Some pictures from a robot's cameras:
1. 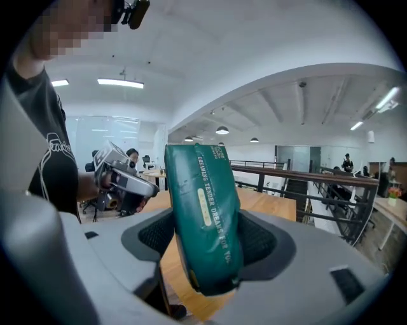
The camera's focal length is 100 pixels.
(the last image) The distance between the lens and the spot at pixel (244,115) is 5.03 meters.
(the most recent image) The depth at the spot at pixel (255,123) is 6.01 meters.
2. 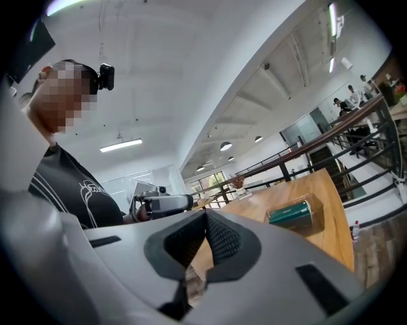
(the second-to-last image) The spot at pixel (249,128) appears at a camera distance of 6.76 meters.
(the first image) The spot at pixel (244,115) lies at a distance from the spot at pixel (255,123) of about 1.59 meters.
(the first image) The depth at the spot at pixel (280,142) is 5.83 meters.
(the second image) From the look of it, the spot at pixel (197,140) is 2.69 meters from the camera.
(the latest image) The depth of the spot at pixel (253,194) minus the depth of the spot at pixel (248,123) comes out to -4.77 meters.
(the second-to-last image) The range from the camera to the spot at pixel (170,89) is 3.25 meters.
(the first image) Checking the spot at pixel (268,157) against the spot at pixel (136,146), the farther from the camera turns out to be the spot at pixel (268,157).
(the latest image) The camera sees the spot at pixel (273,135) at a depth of 6.20 meters.
